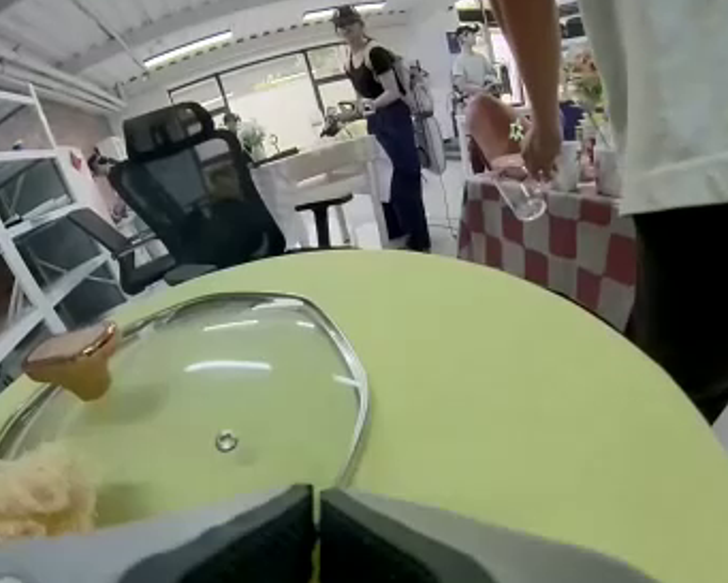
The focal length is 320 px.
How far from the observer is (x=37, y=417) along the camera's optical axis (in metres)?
0.19

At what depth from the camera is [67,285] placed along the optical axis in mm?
1489

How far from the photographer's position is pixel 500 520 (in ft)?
0.32

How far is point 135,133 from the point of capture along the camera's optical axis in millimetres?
918

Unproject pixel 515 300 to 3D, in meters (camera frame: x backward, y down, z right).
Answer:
(-0.218, 0.005, 0.105)

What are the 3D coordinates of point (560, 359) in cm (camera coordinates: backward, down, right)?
(-16.2, 3.4, 10.7)

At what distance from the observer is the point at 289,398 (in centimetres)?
17.1

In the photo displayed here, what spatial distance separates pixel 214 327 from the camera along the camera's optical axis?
261mm

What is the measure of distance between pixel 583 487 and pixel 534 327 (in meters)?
0.10

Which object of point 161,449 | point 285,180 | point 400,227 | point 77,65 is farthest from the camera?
point 77,65

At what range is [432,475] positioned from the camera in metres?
0.12

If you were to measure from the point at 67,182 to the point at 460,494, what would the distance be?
2819 mm

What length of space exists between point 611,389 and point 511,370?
51 mm

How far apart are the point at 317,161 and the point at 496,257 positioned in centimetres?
119.8

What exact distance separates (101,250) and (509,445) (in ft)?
9.29

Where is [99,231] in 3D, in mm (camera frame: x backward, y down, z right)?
(-1529, -399, -1544)

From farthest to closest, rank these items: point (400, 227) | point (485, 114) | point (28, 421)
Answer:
point (400, 227) → point (485, 114) → point (28, 421)

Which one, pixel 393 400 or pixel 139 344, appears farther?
pixel 139 344

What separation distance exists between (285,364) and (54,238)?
9.211ft

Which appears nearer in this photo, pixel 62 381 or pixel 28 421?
pixel 62 381

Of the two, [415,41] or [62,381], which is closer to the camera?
[62,381]

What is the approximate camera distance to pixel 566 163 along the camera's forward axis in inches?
23.68

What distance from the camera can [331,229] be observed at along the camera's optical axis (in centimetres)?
272.6
